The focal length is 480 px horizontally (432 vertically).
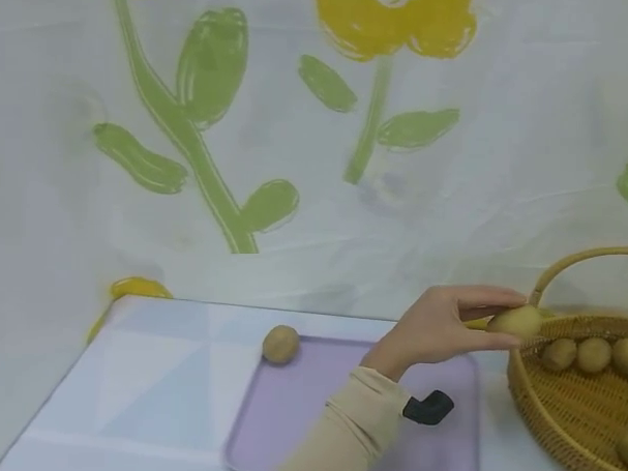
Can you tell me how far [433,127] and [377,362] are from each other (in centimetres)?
28.2

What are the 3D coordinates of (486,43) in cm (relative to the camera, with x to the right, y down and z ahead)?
(16.4, -20.1, 46.1)

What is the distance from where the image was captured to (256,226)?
2.212ft

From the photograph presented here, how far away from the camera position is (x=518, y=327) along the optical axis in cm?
45.4

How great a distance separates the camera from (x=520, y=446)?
1.791ft

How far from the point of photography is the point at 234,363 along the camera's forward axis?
0.68 metres

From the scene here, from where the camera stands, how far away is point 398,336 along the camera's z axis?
18.25 inches

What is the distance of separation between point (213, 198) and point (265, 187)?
0.240 feet

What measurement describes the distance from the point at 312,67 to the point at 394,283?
33.3cm

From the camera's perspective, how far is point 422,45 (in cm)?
47.9

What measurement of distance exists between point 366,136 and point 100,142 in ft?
1.03

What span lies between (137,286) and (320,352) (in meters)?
0.32

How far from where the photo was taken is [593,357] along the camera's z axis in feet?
1.90

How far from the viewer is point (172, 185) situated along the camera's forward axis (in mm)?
656

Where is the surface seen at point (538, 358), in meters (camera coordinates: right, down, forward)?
(0.311, 0.188, 0.623)

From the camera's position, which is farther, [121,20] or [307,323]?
[307,323]

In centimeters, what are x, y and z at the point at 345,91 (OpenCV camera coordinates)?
(3.5, -16.6, 52.7)

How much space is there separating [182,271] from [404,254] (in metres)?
0.34

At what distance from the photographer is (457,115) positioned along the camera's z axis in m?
0.51
